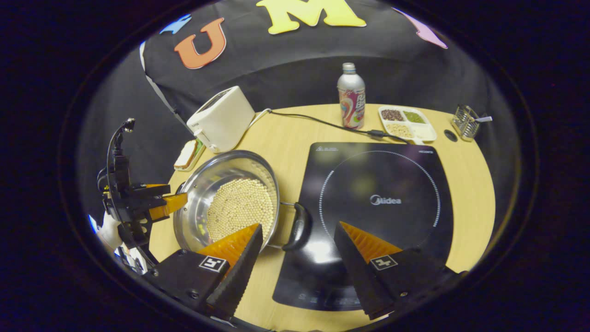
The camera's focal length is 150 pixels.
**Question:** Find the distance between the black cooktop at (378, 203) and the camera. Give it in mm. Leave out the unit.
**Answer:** 196

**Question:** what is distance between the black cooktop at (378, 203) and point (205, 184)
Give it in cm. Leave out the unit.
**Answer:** 37.0

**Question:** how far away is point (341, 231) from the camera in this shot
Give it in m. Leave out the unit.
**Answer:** 0.127

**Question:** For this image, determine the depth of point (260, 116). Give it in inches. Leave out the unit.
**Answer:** 21.7

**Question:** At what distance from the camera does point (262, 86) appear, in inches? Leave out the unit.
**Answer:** 20.0

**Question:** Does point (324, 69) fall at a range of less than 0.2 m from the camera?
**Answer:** no

